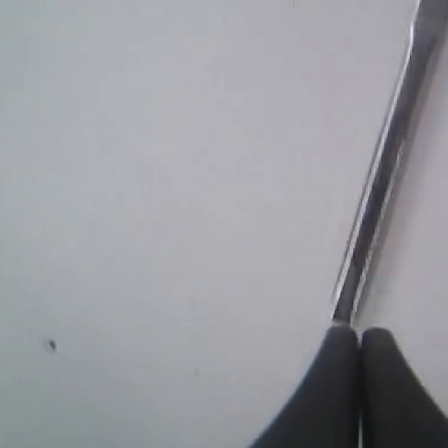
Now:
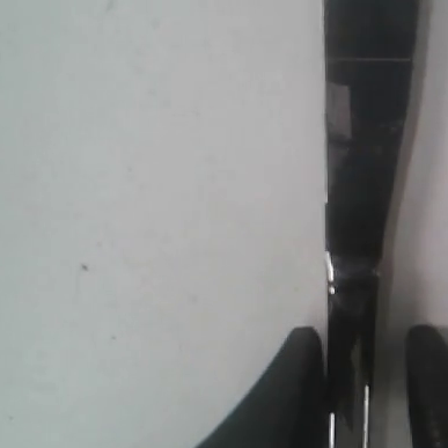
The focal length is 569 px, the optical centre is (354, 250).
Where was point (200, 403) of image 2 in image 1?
[349, 163]
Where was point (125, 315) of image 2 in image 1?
[323, 105]
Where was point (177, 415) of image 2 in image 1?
[334, 168]
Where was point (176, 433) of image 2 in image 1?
[330, 179]
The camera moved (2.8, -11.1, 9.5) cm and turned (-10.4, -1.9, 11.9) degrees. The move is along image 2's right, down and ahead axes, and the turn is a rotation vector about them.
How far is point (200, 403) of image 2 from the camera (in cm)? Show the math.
Match in image 1: (349, 163)
Lens distortion: small
Corrected for the turn = (349, 163) rotated by (10.4, 1.9, -11.9) degrees = (338, 55)
Disparity in y = 55 − 403 = -348 px
Pixels from centre = 55 − 250 = -195 px
Depth = (focal length × move down − pixels from centre × move ahead) / disparity = (569 × (-11.1) − (-195) × 9.5) / (-348) = (-6315.9 − (-1852.5)) / (-348) = -4463.4 / (-348) = 12.8 cm
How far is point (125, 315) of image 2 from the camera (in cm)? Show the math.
Match in image 1: (323, 105)
Lens distortion: small
Corrected for the turn = (323, 105) rotated by (10.4, 1.9, -11.9) degrees = (298, -2)
Disparity in y = -2 − 315 = -317 px
Pixels from centre = -2 − 250 = -252 px
Depth = (focal length × move down − pixels from centre × move ahead) / disparity = (569 × (-11.1) − (-252) × 9.5) / (-317) = (-6315.9 − (-2394)) / (-317) = -3921.9 / (-317) = 12.4 cm
